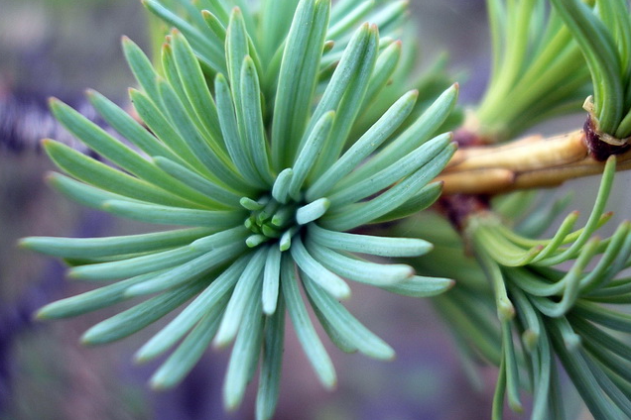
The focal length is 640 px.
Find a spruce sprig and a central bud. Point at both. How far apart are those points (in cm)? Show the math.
Spruce sprig: at (248, 202), depth ≈ 5.4 cm
Central bud: at (280, 213), depth ≈ 5.5 cm
Gap in the image plane ≈ 0.3 cm
Depth gap = 5.5 − 5.4 = 0.1 cm
Distance = √(gap in the image plane² + depth gap²) = √(0.3² + 0.1²) = 0.3 cm
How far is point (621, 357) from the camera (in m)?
0.06
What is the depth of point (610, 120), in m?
0.06
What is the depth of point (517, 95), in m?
0.07
